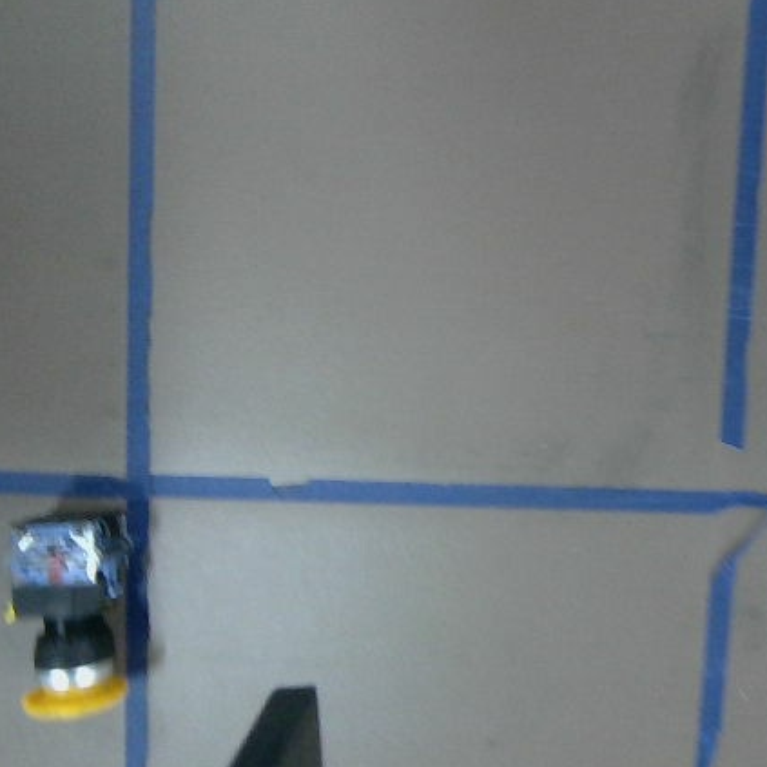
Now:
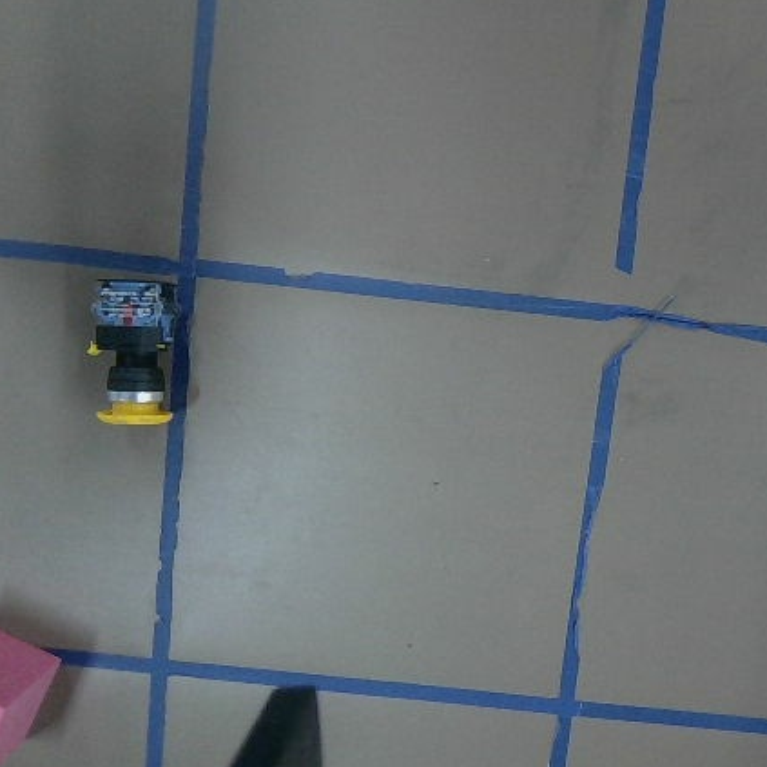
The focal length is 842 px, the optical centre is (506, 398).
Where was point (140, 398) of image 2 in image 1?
[79, 675]
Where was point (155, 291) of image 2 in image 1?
[89, 533]
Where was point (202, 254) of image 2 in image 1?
[157, 467]
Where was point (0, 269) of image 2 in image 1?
out of view
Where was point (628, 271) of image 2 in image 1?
[738, 445]
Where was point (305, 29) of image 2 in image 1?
[272, 155]
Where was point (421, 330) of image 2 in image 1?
[460, 545]
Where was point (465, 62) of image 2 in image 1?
[494, 182]
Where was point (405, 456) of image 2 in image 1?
[450, 712]
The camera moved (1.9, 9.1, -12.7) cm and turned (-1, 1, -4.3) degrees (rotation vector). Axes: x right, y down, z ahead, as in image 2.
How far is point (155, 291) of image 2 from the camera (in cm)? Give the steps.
Same point in image 1: (89, 533)
Lens distortion: small
Without the rotation = (89, 533) rotated by (1, -1, 4.3) degrees = (63, 487)
Shift in y = 487 - 291 = 196 px
Pixels from centre = 487 - 398 = 89 px
Depth = (focal length * move down - pixels from centre * move ahead) / shift = (842 * 9.1 - 89 * (-12.7)) / 196 = (7662.2 - (-1130.3)) / 196 = 8792.5 / 196 = 44.9 cm
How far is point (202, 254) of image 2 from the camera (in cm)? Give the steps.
Same point in image 1: (157, 467)
Lens distortion: small
Without the rotation = (157, 467) rotated by (1, -1, 4.3) degrees = (136, 426)
Shift in y = 426 - 254 = 172 px
Pixels from centre = 426 - 398 = 28 px
Depth = (focal length * move down - pixels from centre * move ahead) / shift = (842 * 9.1 - 28 * (-12.7)) / 172 = (7662.2 - (-355.6)) / 172 = 8017.8 / 172 = 46.6 cm
